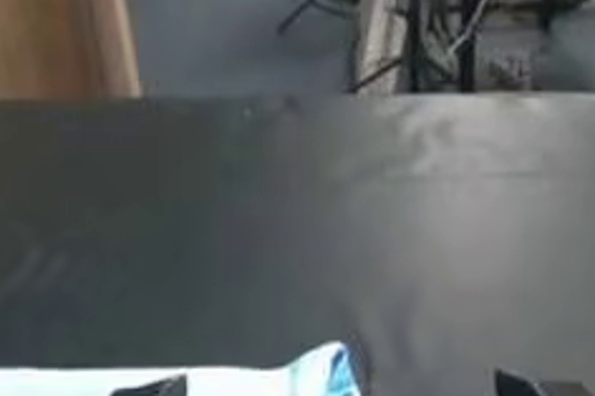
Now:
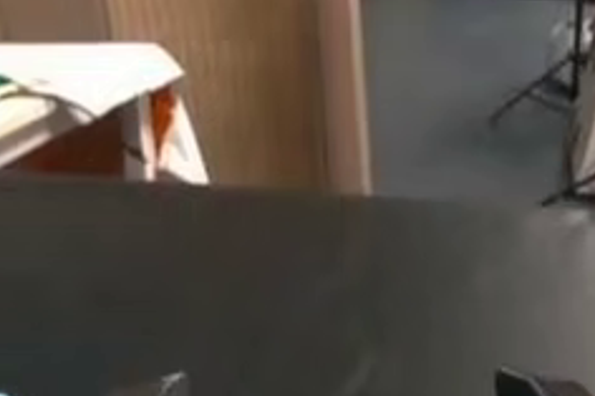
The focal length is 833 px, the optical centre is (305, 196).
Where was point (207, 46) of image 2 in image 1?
out of view
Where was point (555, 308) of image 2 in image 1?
[233, 189]
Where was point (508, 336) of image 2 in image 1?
[182, 220]
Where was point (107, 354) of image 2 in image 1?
out of view
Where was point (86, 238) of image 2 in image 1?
out of view
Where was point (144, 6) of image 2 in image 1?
out of view
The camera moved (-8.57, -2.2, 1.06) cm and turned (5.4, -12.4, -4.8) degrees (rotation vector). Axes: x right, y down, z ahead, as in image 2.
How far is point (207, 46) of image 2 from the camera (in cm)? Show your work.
Same point in image 1: out of view, so can't triangulate
Estimated depth ≈ 202.7 cm
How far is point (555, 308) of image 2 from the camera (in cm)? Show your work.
Same point in image 1: (233, 189)
Lens distortion: small
With the camera's turn undone = (233, 189) rotated by (-5.4, 12.4, 4.8) degrees = (412, 270)
Parallax in x = 412 − 555 = -143 px
Pixels from centre = 412 − 305 = 107 px
Depth = (focal length × move right − pixels from centre × move ahead) / parallax = (833 × (-8.57) − 107 × 1.06) / (-143) = (-7138.81 − 113.42) / (-143) = -7252.23 / (-143) = 50.7 cm
